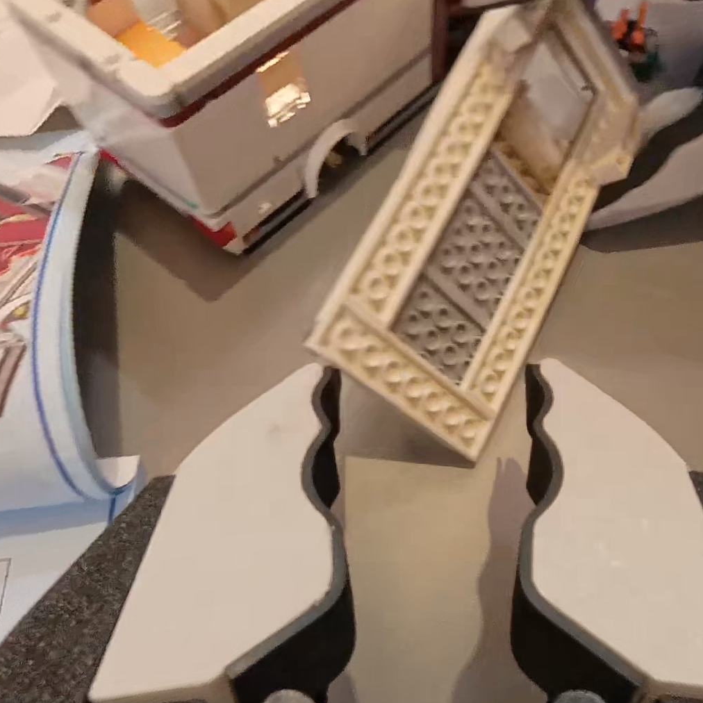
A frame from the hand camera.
Looking at point (212, 560) and point (440, 19), the one further back is point (440, 19).
The distance from the camera to point (585, 142) minus the distance to point (660, 674) comes out to 14.3 centimeters.
In the real scene, point (698, 319) and point (585, 142) are separated by 7.5 centimeters, point to point.
In camera coordinates, point (64, 234) has a depth of 18.2 centimeters.
In camera coordinates, point (698, 319) has a depth of 18.7 centimeters.
The distance between the lens and point (262, 6) is 17.2 centimeters.
A straight line from point (660, 674) to point (212, 560) would be 5.8 centimeters long.
